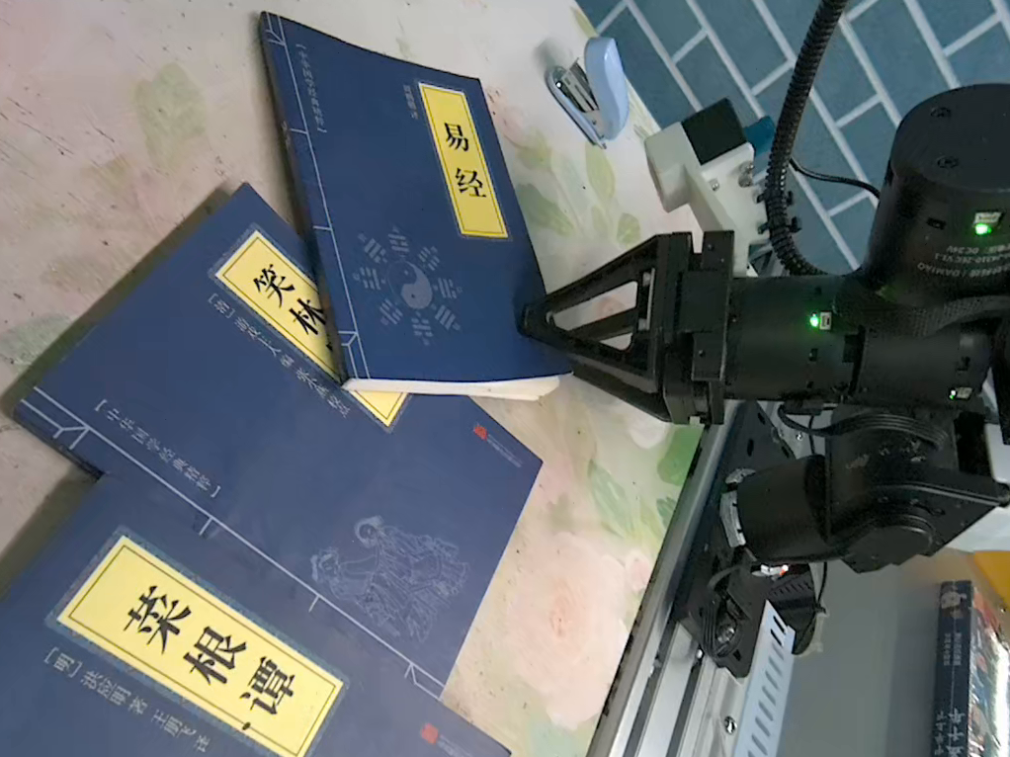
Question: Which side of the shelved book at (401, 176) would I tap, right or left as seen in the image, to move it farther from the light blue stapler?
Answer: right

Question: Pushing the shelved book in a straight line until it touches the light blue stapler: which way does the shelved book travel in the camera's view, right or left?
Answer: right

